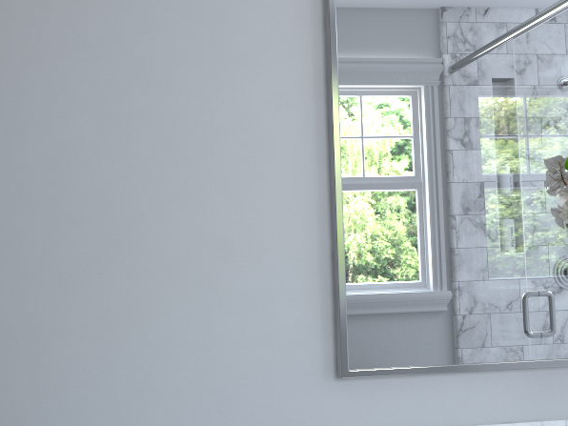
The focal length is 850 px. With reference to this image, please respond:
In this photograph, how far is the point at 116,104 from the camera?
5.62 ft

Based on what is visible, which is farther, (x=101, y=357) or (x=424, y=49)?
(x=424, y=49)

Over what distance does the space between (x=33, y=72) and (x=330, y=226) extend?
68 cm

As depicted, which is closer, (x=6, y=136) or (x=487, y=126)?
(x=6, y=136)

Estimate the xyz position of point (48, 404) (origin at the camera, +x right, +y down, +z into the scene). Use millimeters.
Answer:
(-461, 373, 1667)

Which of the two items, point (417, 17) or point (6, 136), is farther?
point (417, 17)

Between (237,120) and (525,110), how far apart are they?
63 cm

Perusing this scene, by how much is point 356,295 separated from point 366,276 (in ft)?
0.14

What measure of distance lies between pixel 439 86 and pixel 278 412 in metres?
0.76

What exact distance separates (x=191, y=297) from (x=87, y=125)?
0.41m

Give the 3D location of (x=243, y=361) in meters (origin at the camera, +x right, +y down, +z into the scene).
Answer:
(-0.08, 0.30, 1.73)

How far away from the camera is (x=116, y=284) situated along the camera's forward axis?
1.70m

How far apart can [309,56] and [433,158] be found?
0.34 m

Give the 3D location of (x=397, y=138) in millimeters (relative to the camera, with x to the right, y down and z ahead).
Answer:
(240, -157, 1780)

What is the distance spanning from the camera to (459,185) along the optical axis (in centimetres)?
180

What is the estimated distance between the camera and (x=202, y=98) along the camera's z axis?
1.74m

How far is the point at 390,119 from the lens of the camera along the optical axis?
5.84ft

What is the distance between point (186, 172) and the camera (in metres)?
1.73

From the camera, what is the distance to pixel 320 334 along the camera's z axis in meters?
1.76

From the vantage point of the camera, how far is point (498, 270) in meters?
1.80

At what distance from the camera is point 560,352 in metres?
1.82
